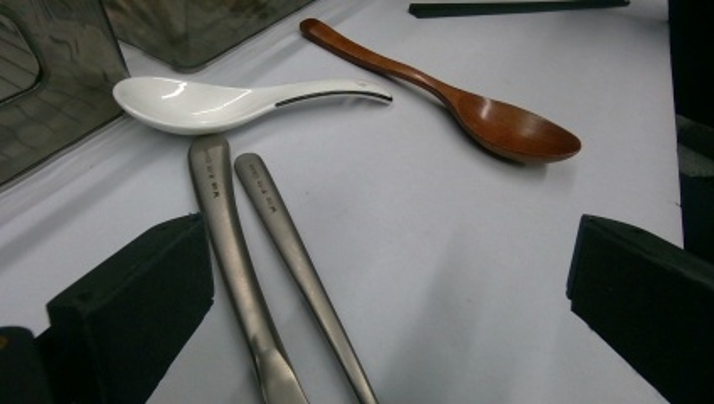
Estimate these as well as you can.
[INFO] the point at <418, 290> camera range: 0.143 m.
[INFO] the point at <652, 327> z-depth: 0.067 m.
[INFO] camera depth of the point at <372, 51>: 0.245 m.
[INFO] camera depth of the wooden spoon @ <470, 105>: 0.202 m.
